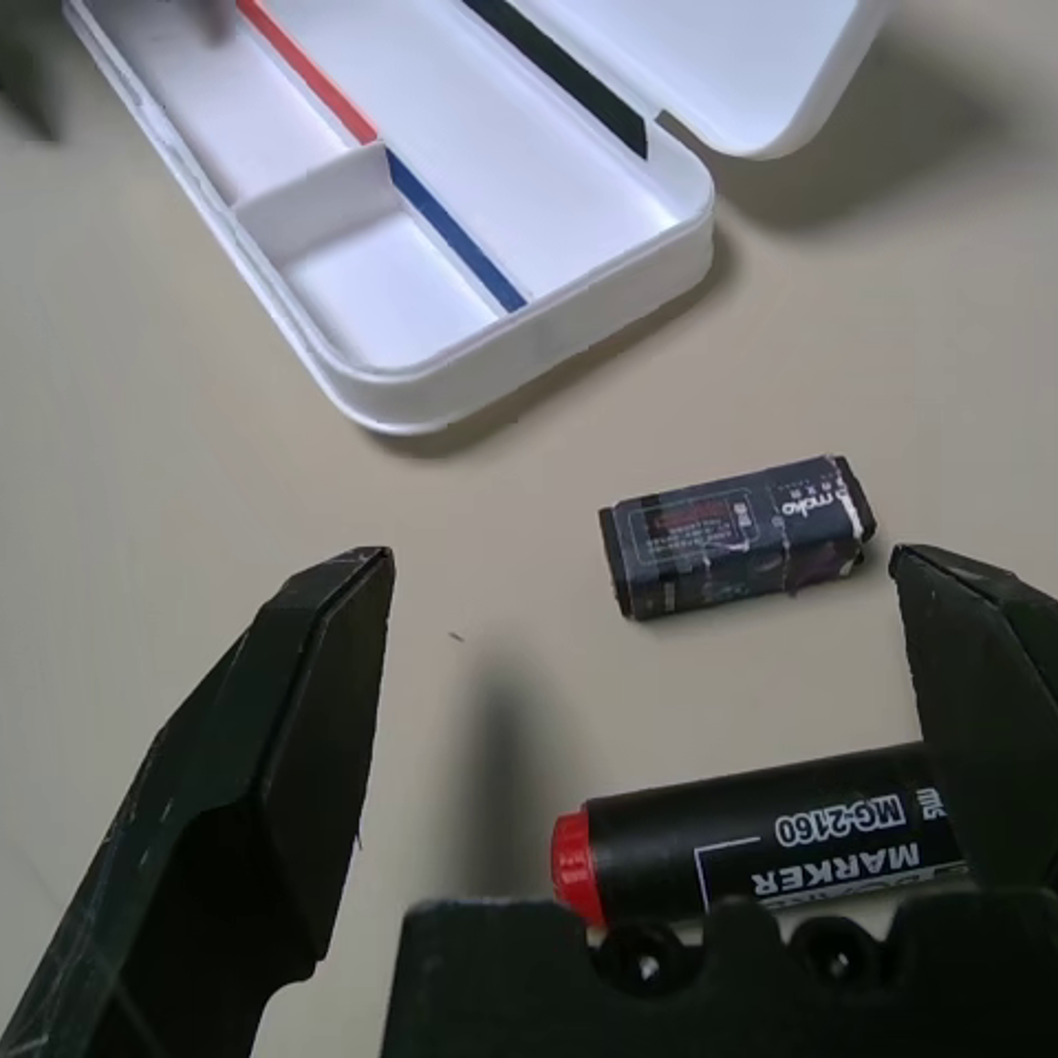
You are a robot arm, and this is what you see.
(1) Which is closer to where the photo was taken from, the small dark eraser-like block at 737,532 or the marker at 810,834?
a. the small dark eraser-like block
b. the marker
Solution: b.
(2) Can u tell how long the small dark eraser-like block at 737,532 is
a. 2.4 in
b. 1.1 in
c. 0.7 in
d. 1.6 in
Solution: d.
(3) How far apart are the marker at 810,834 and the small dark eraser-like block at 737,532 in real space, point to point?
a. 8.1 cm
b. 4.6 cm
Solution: b.
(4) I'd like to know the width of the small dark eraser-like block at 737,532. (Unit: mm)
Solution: 20 mm.
